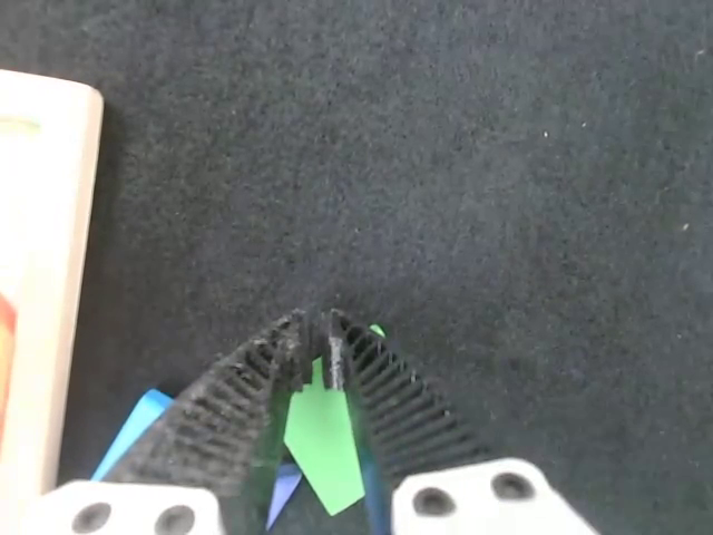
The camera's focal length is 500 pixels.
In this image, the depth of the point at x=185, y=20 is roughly 0.127 metres.
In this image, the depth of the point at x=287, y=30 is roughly 0.129 metres.
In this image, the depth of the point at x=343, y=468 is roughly 0.124 metres.
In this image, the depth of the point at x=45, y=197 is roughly 0.120 metres.
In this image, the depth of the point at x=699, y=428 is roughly 0.143 metres.
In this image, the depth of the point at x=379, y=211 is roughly 0.133 metres.
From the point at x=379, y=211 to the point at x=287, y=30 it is 0.051 metres.
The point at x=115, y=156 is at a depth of 0.127 metres.
